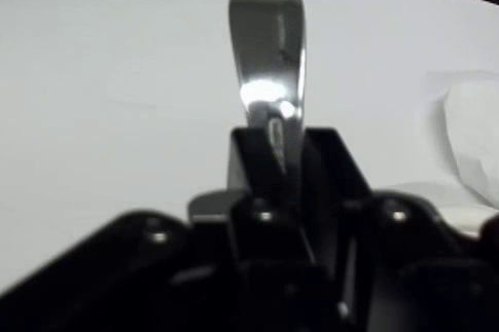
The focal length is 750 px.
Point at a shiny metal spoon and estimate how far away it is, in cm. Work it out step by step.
Pixel: (265, 8)
Endpoints: (240, 90), (302, 87)
Span in pixels = √((302 − 240)² + (90 − 87)²) = 62 px
Real span ≈ 1.5 cm
Depth = focal length × real span ÷ span in pixels = 750 × 1.5 ÷ 62 = 18.1 cm
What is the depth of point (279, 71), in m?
0.19
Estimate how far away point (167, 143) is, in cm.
32.2
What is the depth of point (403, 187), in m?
0.34
